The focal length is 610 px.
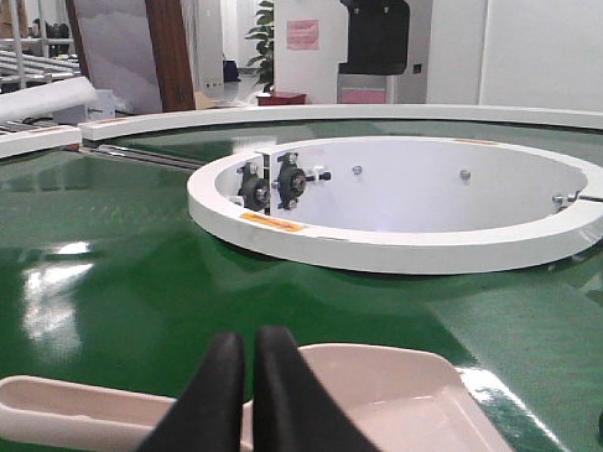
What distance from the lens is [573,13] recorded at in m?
3.372

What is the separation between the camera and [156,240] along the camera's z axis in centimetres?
72.9

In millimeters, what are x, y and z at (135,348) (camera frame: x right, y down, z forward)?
(-135, 100, 490)

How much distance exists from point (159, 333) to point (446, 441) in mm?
247

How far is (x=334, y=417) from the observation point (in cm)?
9.1

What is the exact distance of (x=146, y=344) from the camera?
1.632ft

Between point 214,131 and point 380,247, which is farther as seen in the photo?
point 214,131

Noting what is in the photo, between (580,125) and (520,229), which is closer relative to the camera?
(520,229)

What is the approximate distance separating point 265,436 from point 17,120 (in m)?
1.804

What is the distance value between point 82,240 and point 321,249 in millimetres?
299

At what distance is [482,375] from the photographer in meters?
0.465

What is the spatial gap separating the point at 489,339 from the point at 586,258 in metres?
0.243

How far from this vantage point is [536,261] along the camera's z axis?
0.657 m

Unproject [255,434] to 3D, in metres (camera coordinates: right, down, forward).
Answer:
(-0.008, 0.035, 0.103)

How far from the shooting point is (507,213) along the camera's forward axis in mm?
1078

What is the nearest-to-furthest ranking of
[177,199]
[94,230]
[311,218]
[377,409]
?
[377,409], [94,230], [177,199], [311,218]

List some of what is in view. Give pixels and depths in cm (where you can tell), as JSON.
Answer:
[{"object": "ring", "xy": [400, 245]}, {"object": "dustpan", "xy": [412, 417], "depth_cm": 41.0}]

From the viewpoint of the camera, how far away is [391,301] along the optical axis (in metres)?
0.585
